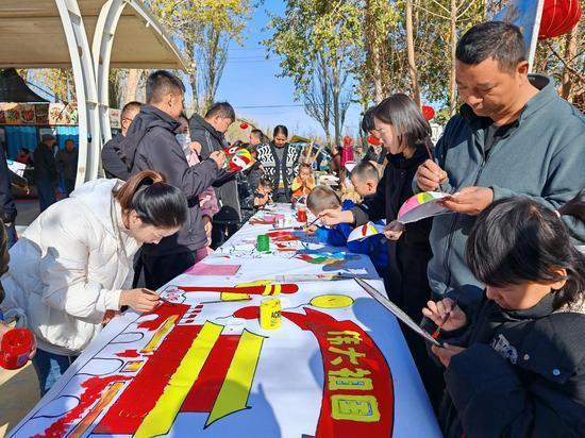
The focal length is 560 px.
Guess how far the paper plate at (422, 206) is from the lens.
167.2cm

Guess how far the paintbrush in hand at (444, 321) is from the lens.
155.4cm

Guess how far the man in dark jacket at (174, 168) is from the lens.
247.9cm

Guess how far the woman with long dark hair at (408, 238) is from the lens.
214.5cm

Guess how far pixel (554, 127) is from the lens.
158.9cm

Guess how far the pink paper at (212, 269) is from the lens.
251.4cm

